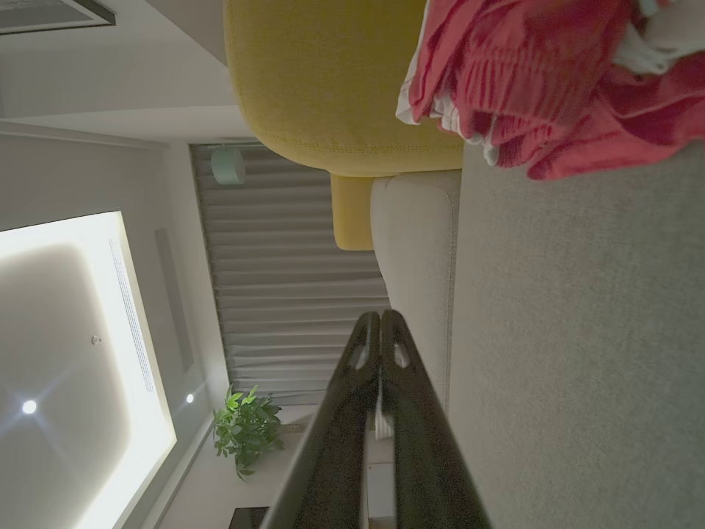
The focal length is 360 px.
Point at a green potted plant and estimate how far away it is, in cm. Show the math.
Location: (246, 429)
Opposite edges: (217, 453), (272, 403)
Size in pixels = √((272 − 217)² + (453 − 403)²) = 74 px
Actual size ≈ 74.4 cm
Distance = focal length × actual size / size in pixels = 360 × 74.4 / 74 = 361.9 cm
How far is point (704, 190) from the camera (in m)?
0.12
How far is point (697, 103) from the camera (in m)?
0.10
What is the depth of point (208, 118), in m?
2.12
